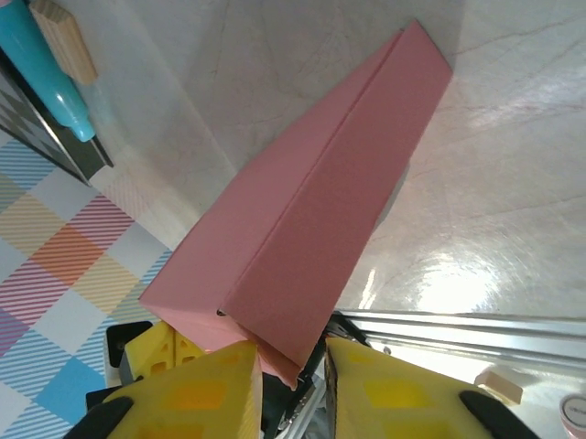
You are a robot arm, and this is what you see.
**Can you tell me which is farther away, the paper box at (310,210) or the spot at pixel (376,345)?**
The spot at pixel (376,345).

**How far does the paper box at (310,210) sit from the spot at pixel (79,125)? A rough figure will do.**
15 inches.

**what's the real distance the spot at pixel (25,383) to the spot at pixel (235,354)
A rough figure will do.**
29 inches.

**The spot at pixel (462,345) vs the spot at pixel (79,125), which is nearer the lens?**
The spot at pixel (462,345).

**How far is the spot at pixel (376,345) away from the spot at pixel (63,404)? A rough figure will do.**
22 inches.

